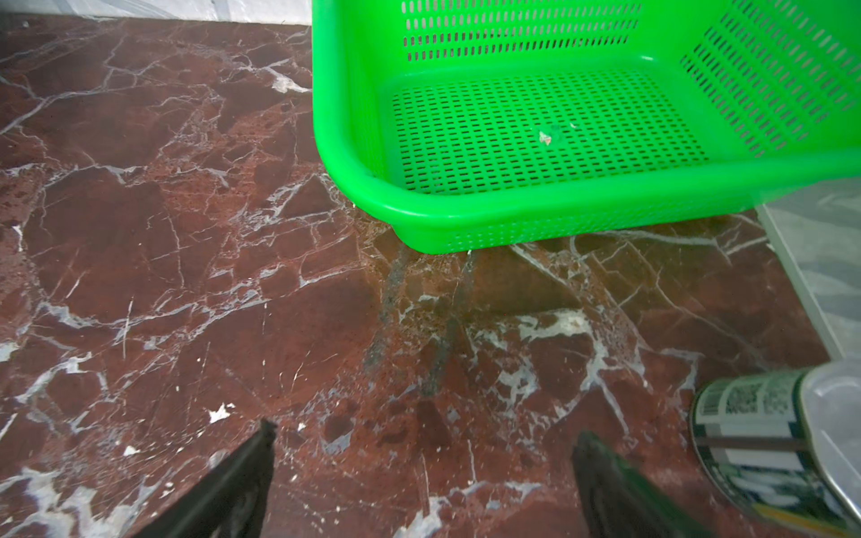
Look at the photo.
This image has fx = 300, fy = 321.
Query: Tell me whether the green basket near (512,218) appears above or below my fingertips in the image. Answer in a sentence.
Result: In the image, the green basket near (512,218) is above the fingertips.
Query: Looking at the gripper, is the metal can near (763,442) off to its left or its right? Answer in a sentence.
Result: Compared with the jaws, the metal can near (763,442) is off to the right.
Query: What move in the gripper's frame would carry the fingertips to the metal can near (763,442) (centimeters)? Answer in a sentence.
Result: In gripper coordinates, the offset from the fingertips to the metal can near (763,442) is 17.0 centimeters to the right, 4.9 centimeters down and 3.4 centimeters forward.
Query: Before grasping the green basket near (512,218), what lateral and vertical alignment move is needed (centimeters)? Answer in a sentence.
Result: Relative to where the gripper currently aims, the green basket near (512,218) lies 4.4 centimeters to the right and 4.5 centimeters up.
